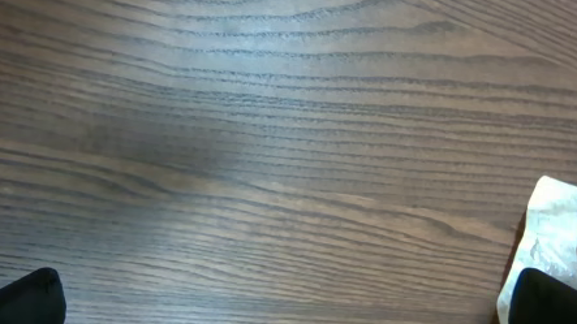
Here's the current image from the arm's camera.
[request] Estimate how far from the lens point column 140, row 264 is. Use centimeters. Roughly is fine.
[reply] 23 cm
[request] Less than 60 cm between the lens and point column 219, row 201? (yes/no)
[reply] yes
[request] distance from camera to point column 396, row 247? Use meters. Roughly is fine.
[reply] 0.29 m
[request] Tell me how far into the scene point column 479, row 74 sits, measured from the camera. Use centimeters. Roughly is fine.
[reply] 28 cm
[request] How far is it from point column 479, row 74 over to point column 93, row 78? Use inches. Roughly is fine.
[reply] 9 in
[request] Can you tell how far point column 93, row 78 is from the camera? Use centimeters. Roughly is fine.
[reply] 20 cm
